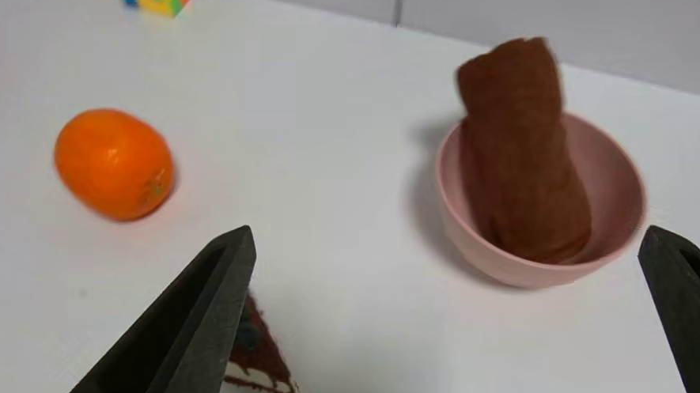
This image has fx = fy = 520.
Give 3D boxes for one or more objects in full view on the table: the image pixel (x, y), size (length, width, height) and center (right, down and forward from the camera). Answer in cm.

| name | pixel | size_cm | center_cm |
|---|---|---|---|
| orange fruit | [113, 161] | [6.3, 5.9, 7.3] | [-16.3, -1.1, 39.2] |

